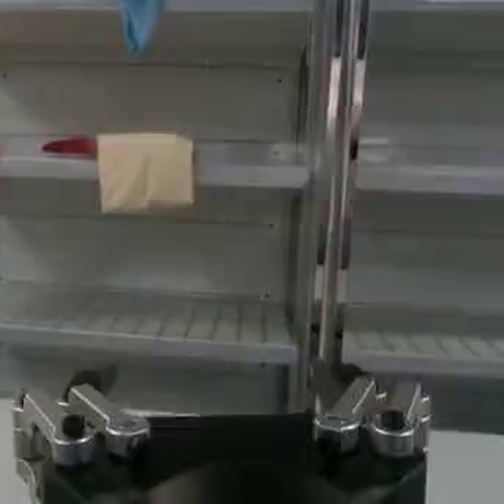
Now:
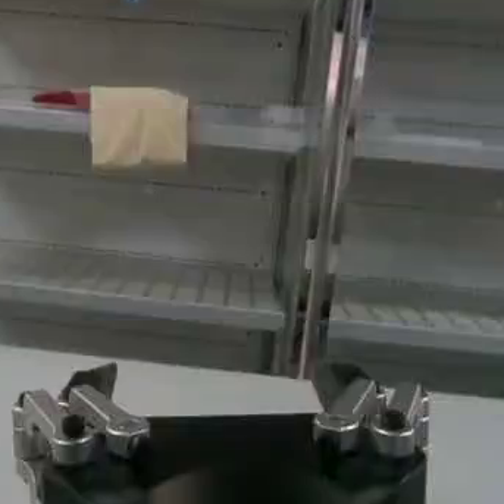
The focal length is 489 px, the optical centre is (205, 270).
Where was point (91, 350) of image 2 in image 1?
[108, 389]
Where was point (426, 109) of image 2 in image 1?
[428, 137]
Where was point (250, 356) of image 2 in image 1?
[266, 395]
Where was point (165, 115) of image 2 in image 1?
[171, 158]
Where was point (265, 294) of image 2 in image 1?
[277, 328]
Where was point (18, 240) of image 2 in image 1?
[33, 283]
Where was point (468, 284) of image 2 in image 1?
[482, 307]
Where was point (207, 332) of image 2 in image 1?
[223, 367]
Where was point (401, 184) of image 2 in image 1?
[408, 211]
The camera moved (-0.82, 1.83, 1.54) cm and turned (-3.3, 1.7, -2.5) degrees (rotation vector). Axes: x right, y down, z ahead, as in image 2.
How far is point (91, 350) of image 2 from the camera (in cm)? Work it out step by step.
Same point in image 1: (108, 389)
Lens distortion: small
Without the rotation = (108, 389) rotated by (3.3, -1.7, 2.5) degrees = (90, 356)
Disparity in y = 356 - 350 = 6 px, too small to triangulate
Depth by eye ≈ 142.3 cm
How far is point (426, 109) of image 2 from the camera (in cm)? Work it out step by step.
Same point in image 1: (428, 137)
Lens distortion: small
Without the rotation = (428, 137) rotated by (3.3, -1.7, 2.5) degrees = (420, 118)
Disparity in y = 118 - 109 = 9 px, too small to triangulate
Depth by eye ≈ 125.0 cm
